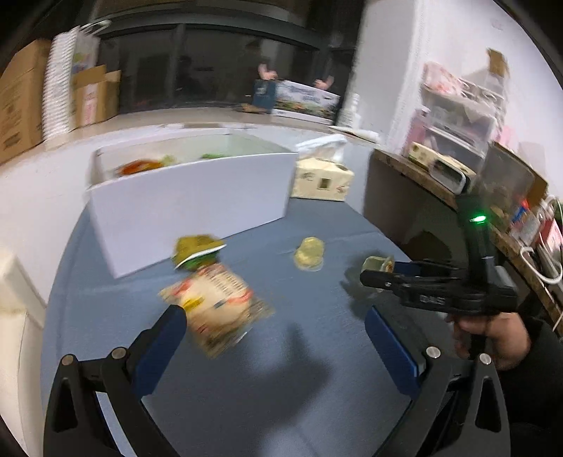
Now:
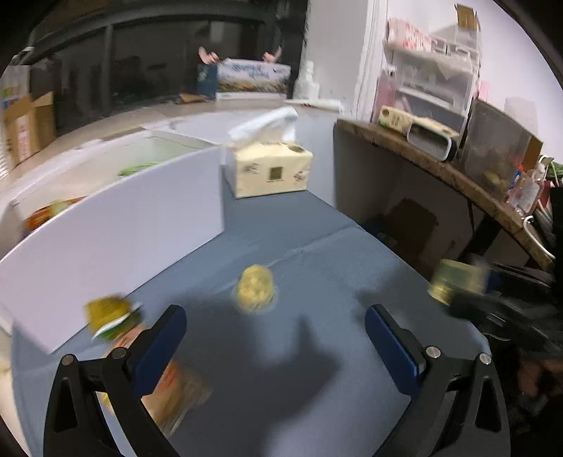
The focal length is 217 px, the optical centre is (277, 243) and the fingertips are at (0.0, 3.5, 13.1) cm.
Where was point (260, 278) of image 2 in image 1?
[315, 246]
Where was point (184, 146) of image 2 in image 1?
[263, 147]
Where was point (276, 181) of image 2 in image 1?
[323, 190]
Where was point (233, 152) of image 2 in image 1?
[296, 161]
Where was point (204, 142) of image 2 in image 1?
[282, 148]
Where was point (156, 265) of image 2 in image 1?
[233, 227]
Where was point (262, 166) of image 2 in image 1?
[315, 176]
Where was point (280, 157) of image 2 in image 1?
[329, 171]
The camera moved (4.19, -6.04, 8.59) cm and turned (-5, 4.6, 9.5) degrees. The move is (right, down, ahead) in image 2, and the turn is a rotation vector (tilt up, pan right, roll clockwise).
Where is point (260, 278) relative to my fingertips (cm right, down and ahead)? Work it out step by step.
In image 1: (315, 246)
Lens distortion: small
Corrected for the turn = (315, 246) rotated by (5, -4.6, -9.5) degrees = (296, 222)
Parallax in y = 222 − 278 = -56 px
Pixels from centre = 222 − 243 = -21 px
Depth = (focal length × move down − pixels from centre × move ahead) ÷ parallax = (217 × (-6.04) − (-21) × 8.59) ÷ (-56) = (-1310.68 − (-180.39)) ÷ (-56) = -1130.29 ÷ (-56) = 20.2 cm
Right of the camera = (x − centre x) × depth ÷ focal length = (260 − 277) × 20.2 ÷ 217 = -1.6 cm
Down from the camera = (y − centre y) × depth ÷ focal length = (278 − 243) × 20.2 ÷ 217 = 3.3 cm
Offset = (right, down, depth) − fingertips = (-1.6, 3.3, 20.2) − (0.0, 3.5, 13.1) = (-1.6, -0.2, 7.1) cm
Would the fingertips close on that exact spot? no
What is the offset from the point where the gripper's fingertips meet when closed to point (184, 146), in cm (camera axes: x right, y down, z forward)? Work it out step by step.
In image 1: (263, 147)
Lens distortion: too large to triangulate
Estimated depth ≈ 24.8 cm
Right of the camera ≈ -12.3 cm
Down from the camera ≈ -12.9 cm
Offset = (right, down, depth) − fingertips = (-12.3, -12.9, 24.8) − (0.0, 3.5, 13.1) = (-12.3, -16.4, 11.7) cm
Would the fingertips close on that exact spot? no
